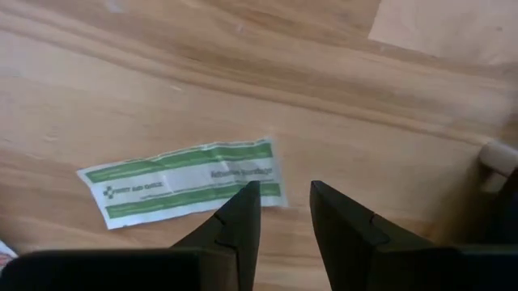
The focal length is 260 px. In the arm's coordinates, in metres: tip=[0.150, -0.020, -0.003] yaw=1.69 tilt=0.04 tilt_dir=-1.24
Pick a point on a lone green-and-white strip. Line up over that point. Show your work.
Lone green-and-white strip: at (187, 182)
Spot straight below the gripper: (288, 170)
Gap right in the picture: about -0.048 m
Gap up in the picture: about -0.004 m
Picture right, in the arm's axes = (cos(yaw), sin(yaw)) = (cos(1.69), sin(1.69)) = (-0.119, 0.993)
Picture up, in the arm's axes = (-sin(yaw), cos(yaw)) = (-0.993, -0.119)
Move = gap right * picture right + gap up * picture up = -0.048 * (-0.119, 0.993) + (-0.004) * (-0.993, -0.119) = (0.010, -0.047) m
Goal = tip + move = (0.150, -0.020) + (0.010, -0.047) = (0.160, -0.067) m
Distance to move = sqrt(0.010^2 + (-0.047)^2) = 0.048 m
Lined up before the move (within 0.02 m)? 0.048 >= 0.02, so no
